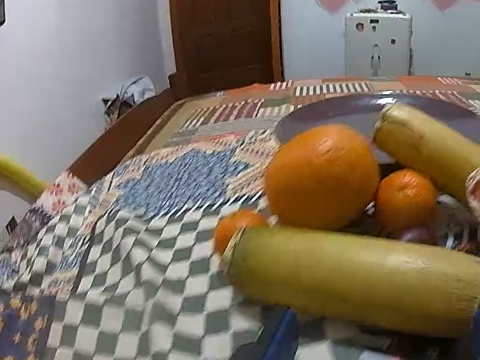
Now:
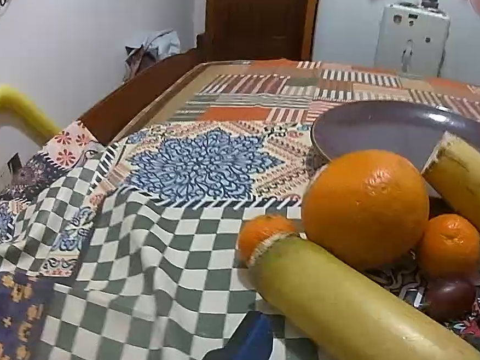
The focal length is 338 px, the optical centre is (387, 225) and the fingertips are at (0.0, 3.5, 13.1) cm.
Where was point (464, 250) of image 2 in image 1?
[415, 199]
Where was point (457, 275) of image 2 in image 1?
[415, 225]
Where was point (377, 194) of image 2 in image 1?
[321, 159]
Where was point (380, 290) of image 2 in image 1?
[352, 238]
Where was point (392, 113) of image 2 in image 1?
[352, 105]
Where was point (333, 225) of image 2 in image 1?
[289, 195]
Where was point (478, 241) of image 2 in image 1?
[431, 191]
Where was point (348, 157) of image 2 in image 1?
[297, 137]
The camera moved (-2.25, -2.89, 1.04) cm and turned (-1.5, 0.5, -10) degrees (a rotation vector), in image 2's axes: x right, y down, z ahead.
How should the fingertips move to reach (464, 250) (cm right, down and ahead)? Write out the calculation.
Match in image 1: (415, 199)
Lens distortion: small
Corrected for the turn = (415, 199) rotated by (1.5, -0.5, 10) degrees = (417, 195)
Disparity in y = 195 - 250 = -55 px
Pixels from centre = 195 - 225 = -30 px
Depth = (focal length · move down - pixels from centre · move ahead) / disparity = (338 · (-2.89) - (-30) · 1.04) / (-55) = (-976.82 - (-31.2)) / (-55) = -945.62 / (-55) = 17.2 cm
Right of the camera = (x - centre x) · depth / focal length = (464 - 387) · 17.2 / 338 = 3.9 cm
Down from the camera = (y - centre y) · depth / focal length = (250 - 225) · 17.2 / 338 = 1.3 cm
From the fingertips = (right, down, depth) - fingertips = (3.9, 1.3, 17.2) - (0.0, 3.5, 13.1) = (3.9, -2.2, 4.1) cm
Between the fingers? no
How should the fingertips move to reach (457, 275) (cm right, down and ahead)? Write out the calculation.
Match in image 1: (415, 225)
Lens distortion: small
Corrected for the turn = (415, 225) rotated by (1.5, -0.5, 10) degrees = (412, 221)
Disparity in y = 221 - 275 = -54 px
Pixels from centre = 221 - 225 = -4 px
Depth = (focal length · move down - pixels from centre · move ahead) / disparity = (338 · (-2.89) - (-4) · 1.04) / (-54) = (-976.82 - (-4.16)) / (-54) = -972.66 / (-54) = 18.0 cm
Right of the camera = (x - centre x) · depth / focal length = (457 - 387) · 18.0 / 338 = 3.7 cm
Down from the camera = (y - centre y) · depth / focal length = (275 - 225) · 18.0 / 338 = 2.7 cm
From the fingertips = (right, down, depth) - fingertips = (3.7, 2.7, 18.0) - (0.0, 3.5, 13.1) = (3.7, -0.8, 4.9) cm
Between the fingers? no
